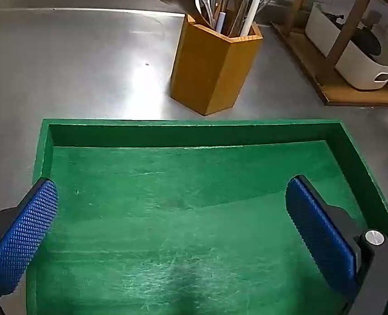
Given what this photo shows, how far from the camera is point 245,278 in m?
0.211

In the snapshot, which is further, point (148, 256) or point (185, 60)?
point (185, 60)

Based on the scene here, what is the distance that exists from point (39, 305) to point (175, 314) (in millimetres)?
96

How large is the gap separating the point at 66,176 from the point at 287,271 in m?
0.204

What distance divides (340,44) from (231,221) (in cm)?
30.5

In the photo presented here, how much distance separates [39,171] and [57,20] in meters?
0.308

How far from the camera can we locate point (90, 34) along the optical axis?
364mm

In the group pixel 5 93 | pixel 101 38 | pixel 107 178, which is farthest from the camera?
pixel 101 38

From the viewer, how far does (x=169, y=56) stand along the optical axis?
374 mm

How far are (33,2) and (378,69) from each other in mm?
608

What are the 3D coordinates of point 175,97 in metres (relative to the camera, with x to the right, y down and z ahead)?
(-0.022, -0.070, 0.323)

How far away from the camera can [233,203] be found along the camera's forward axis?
0.820 ft

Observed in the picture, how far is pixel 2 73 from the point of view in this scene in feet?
0.915

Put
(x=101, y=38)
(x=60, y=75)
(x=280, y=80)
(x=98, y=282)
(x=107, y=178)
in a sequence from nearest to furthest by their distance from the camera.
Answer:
(x=98, y=282) → (x=107, y=178) → (x=60, y=75) → (x=101, y=38) → (x=280, y=80)

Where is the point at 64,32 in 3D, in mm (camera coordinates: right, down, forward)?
(-191, -178, 352)

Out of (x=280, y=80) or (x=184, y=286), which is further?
(x=280, y=80)

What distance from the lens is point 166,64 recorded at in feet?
1.183

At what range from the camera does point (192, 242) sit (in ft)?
0.722

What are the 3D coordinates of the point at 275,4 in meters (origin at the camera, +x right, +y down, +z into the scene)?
(0.169, -0.295, 0.483)

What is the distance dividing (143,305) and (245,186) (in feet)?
0.462

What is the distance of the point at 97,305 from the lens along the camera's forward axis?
17.3cm

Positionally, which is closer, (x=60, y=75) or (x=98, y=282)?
(x=98, y=282)

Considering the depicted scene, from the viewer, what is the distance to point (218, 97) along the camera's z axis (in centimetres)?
30.5
